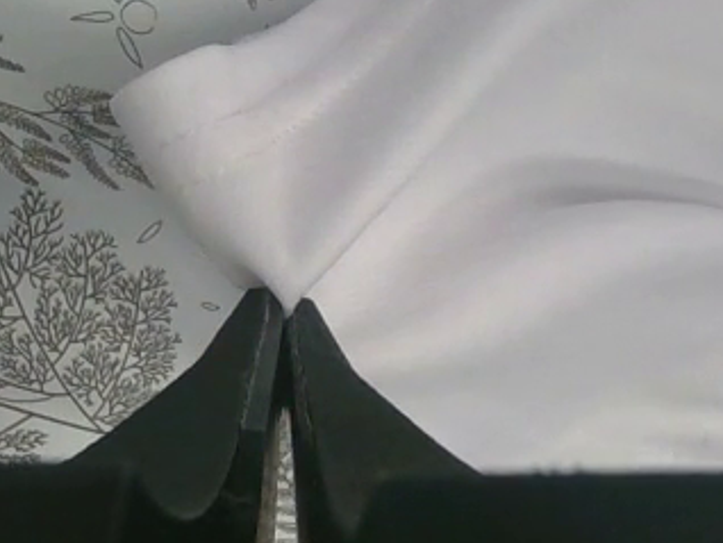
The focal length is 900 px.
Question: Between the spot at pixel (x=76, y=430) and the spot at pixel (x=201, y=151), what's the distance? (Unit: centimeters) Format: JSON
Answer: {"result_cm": 8.2}

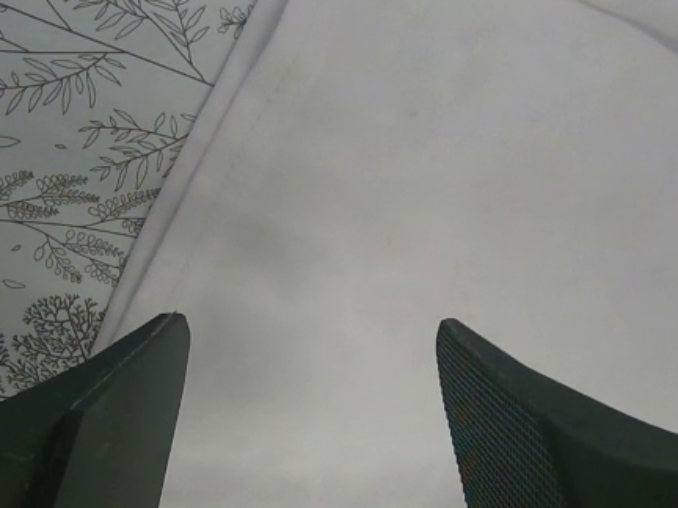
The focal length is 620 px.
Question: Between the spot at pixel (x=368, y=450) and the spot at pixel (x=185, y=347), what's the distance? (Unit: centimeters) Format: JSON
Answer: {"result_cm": 10.9}

